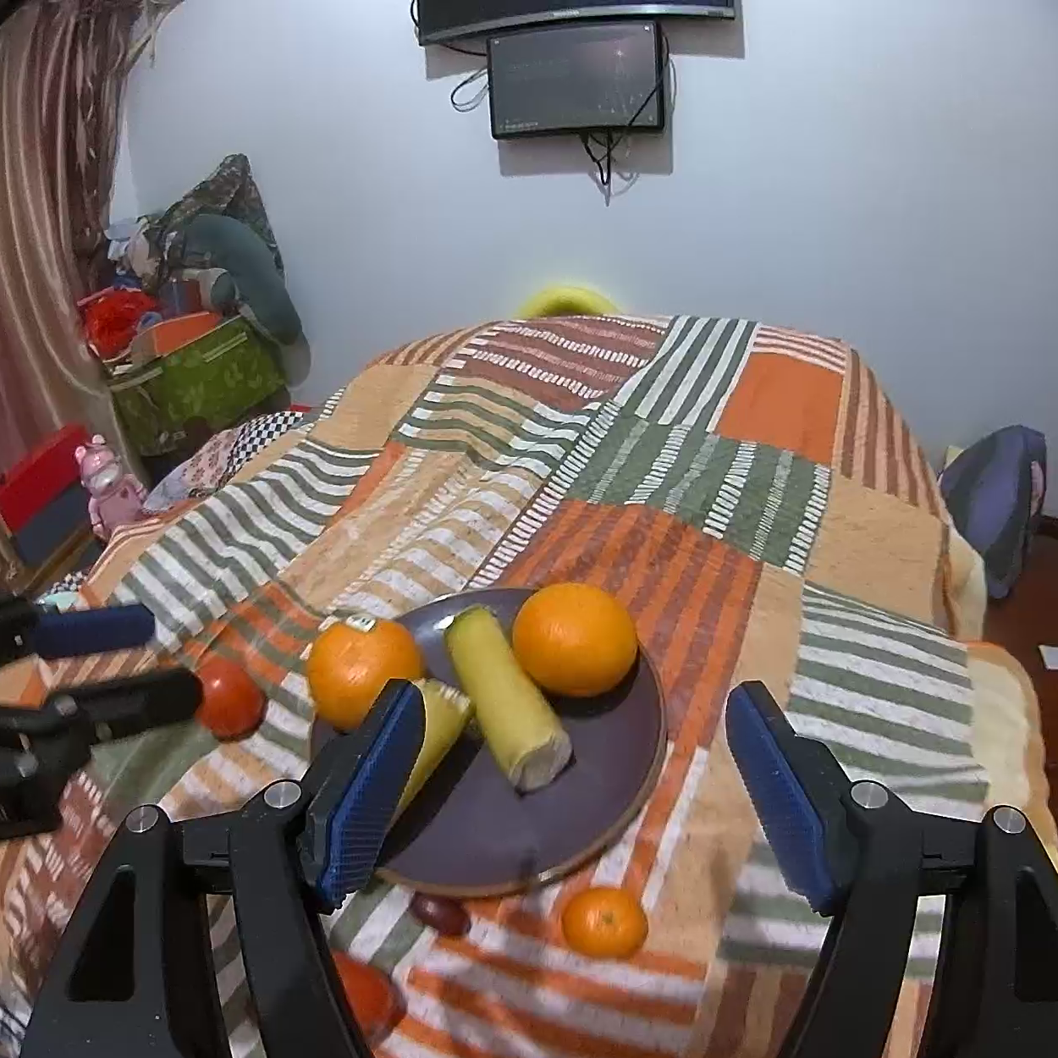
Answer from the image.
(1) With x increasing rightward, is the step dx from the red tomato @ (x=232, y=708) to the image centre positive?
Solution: Yes.
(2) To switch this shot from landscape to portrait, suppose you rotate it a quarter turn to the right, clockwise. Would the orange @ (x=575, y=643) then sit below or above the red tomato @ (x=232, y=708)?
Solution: Below.
